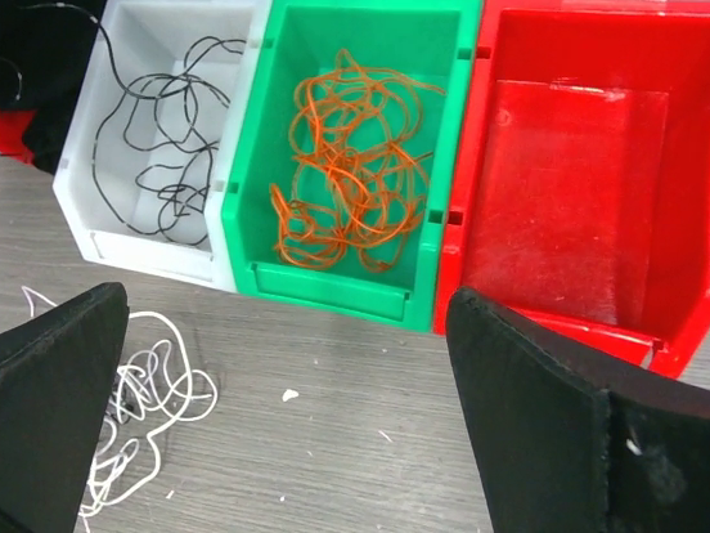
Tell me the sideways distance I'd have to cover to line up with the white bin near <153, 21>. A rough figure will do. Write numbers in words. Ninety-two millimetres to the left.
How far away does the white bin near <153, 21> sit from the point where this was shot? A rough figure will do. Write numbers in words. Three hundred eighty-one millimetres.
